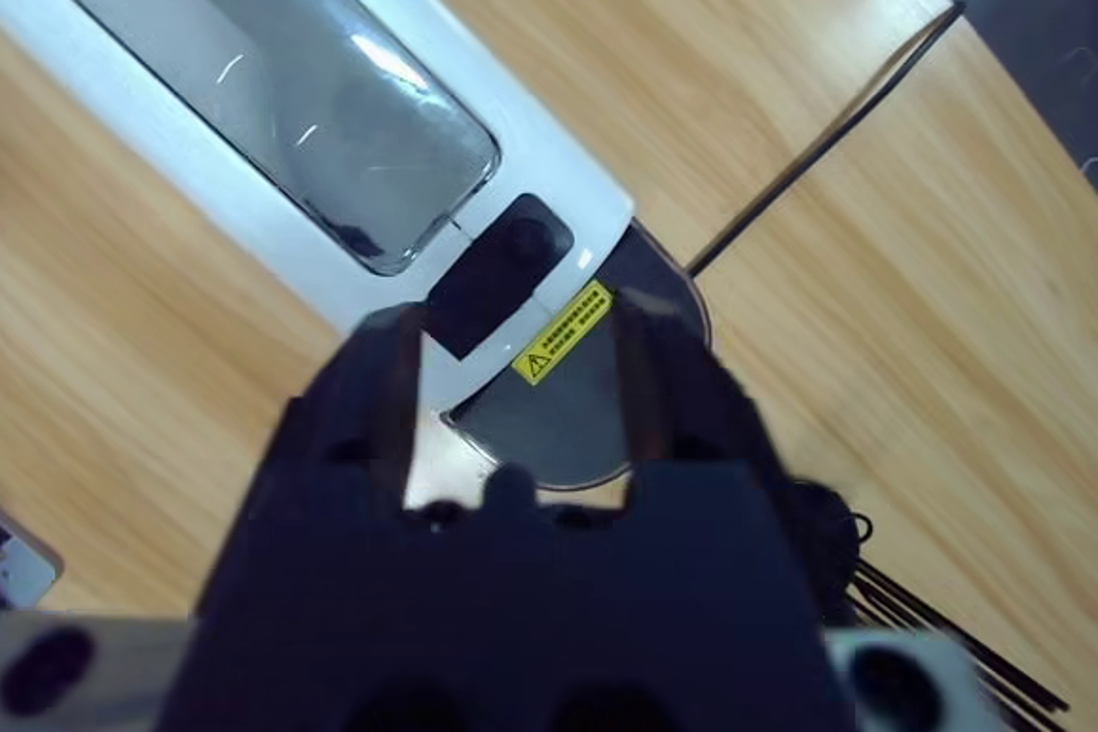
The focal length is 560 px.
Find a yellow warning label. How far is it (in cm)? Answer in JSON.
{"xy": [566, 336], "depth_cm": 21.1}
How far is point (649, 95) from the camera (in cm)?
37.1
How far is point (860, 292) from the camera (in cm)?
39.8
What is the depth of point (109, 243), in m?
0.35
